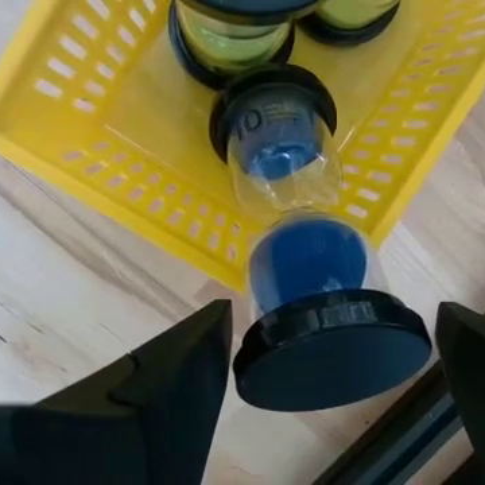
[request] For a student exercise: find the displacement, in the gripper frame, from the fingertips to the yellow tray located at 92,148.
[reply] 7.7 cm left, 3.5 cm up and 4.9 cm forward, gripper frame.
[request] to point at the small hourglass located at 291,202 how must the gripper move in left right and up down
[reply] Move 1.1 cm left and 2.3 cm up to align with the small hourglass located at 291,202.
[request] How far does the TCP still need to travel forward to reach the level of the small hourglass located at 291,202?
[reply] 2.4 cm in the pointing direction.
